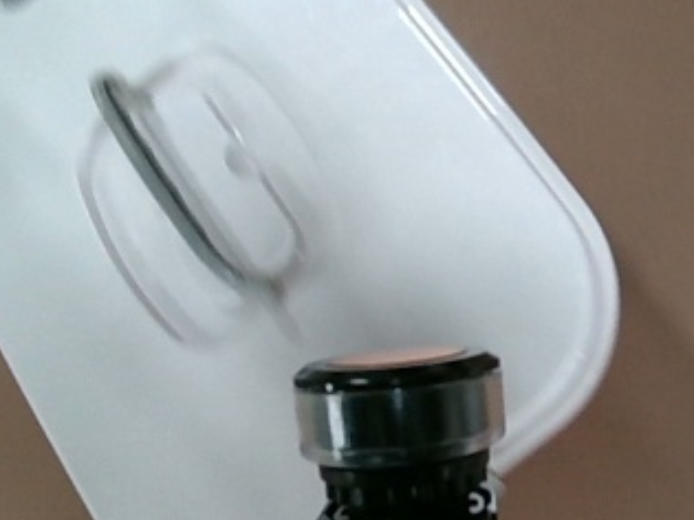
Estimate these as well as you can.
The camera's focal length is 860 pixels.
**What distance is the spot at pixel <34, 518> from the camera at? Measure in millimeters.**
560

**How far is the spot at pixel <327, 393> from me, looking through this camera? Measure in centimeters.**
14.1

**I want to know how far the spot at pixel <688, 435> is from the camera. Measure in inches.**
16.2

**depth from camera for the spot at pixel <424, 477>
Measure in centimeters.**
13.8

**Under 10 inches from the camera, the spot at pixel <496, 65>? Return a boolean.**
false

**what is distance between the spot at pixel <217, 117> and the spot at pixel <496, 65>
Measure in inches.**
7.6

